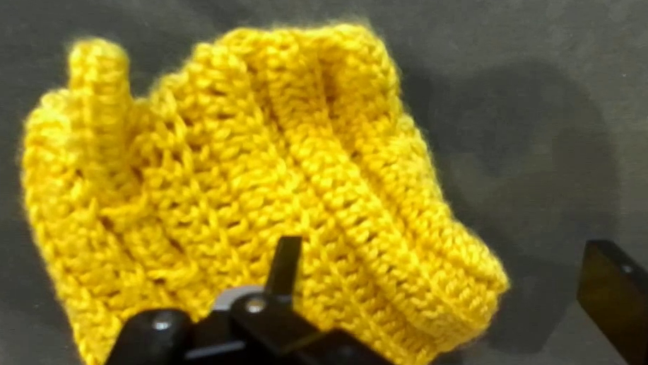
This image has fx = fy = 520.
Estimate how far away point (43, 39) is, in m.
0.199
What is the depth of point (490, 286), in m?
0.190
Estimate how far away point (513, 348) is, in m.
0.245
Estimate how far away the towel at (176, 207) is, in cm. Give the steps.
Real span ≈ 14.4 cm
Edge pixels: (27, 214), (441, 195)
Apparent span = √((441 - 27)² + (214 - 195)²) = 414 px
Distance from the camera = focal length × real span / apparent span = 520 × 14.4 / 414 = 18.1 cm
